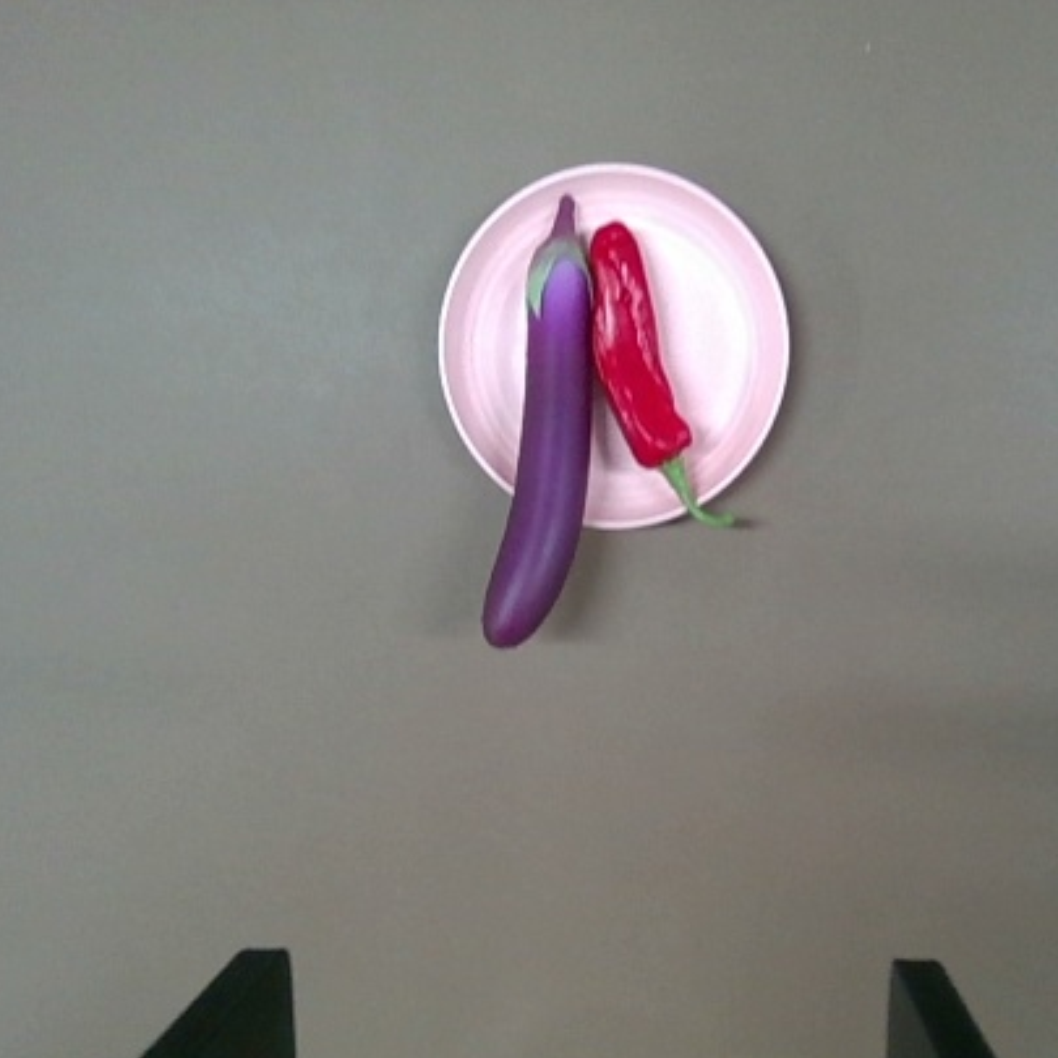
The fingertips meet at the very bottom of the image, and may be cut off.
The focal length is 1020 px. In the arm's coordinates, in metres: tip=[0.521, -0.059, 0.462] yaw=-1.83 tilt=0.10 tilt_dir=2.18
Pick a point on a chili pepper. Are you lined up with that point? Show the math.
Chili pepper: pixel (628, 330)
Where the gripper would land: (689, 612)
Offset right in the image ≈ -0.030 m
Offset up in the image ≈ 0.162 m
Image right, in the arm's axes = (cos(yaw), sin(yaw)) = (cos(-1.83), sin(-1.83)) = (-0.256, -0.967)
Image up, in the arm's axes = (-sin(yaw), cos(yaw)) = (0.967, -0.256)
Move = offset right * image right + offset up * image up = -0.030 * (-0.256, -0.967) + 0.162 * (0.967, -0.256) = (0.164, -0.012) m
Goal = tip + move = (0.521, -0.059) + (0.164, -0.012) = (0.685, -0.071) m
Distance to move = sqrt(0.164^2 + (-0.012)^2) = 0.164 m
Lined up (within 0.02 m)? 0.164 >= 0.02, so no
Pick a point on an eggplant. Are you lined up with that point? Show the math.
Eggplant: pixel (552, 468)
Where the gripper would land: (689, 612)
Offset right in the image ≈ -0.071 m
Offset up in the image ≈ 0.088 m
Image right, in the arm's axes = (cos(yaw), sin(yaw)) = (cos(-1.83), sin(-1.83)) = (-0.256, -0.967)
Image up, in the arm's axes = (-sin(yaw), cos(yaw)) = (0.967, -0.256)
Move = offset right * image right + offset up * image up = -0.071 * (-0.256, -0.967) + 0.088 * (0.967, -0.256) = (0.103, 0.046) m
Goal = tip + move = (0.521, -0.059) + (0.103, 0.046) = (0.624, -0.013) m
Distance to move = sqrt(0.103^2 + 0.046^2) = 0.113 m
Lined up (within 0.02 m)? 0.113 >= 0.02, so no
